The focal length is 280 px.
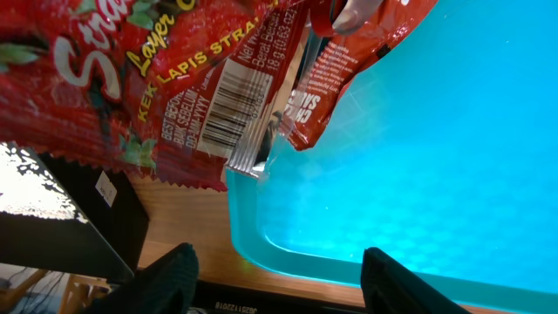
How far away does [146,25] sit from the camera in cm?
6.1

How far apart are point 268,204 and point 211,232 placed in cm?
7.5

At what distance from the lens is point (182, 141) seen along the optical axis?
0.087 metres

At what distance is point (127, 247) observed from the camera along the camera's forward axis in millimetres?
198

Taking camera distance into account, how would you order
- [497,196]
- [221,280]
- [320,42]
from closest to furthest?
[320,42] < [497,196] < [221,280]

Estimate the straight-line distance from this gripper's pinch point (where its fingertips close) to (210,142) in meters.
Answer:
0.045

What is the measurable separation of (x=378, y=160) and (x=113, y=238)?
0.169 meters

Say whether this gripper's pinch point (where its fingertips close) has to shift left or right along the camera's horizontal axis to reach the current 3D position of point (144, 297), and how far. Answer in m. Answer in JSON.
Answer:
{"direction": "left", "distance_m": 0.029}

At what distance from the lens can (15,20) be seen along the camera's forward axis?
0.046 metres

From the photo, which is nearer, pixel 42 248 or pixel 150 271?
pixel 150 271

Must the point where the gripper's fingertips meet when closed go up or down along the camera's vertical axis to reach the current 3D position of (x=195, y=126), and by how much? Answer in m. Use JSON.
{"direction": "up", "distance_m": 0.044}

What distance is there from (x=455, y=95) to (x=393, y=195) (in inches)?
2.82

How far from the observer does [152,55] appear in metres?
0.068

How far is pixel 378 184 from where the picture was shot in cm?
16.6

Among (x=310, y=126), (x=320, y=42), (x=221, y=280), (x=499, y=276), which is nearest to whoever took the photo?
(x=320, y=42)

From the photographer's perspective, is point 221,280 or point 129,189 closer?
point 129,189

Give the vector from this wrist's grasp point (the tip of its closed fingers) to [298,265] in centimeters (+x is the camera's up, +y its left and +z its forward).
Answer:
(-5.5, -1.6, 13.8)

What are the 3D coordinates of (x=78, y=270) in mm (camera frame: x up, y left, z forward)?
(-91, 162, 225)

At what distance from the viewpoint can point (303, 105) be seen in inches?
4.50

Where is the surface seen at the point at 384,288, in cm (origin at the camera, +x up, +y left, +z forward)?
(-3.6, -2.9, 7.8)

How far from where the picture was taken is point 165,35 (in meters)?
0.065

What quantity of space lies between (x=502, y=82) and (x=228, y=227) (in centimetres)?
19.6

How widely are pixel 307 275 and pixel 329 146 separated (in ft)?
0.428

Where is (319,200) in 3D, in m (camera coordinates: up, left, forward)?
(-0.028, -0.026, 0.184)

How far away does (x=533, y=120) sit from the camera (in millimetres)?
123

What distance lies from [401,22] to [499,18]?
3.5cm

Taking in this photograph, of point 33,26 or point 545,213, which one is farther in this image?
point 545,213
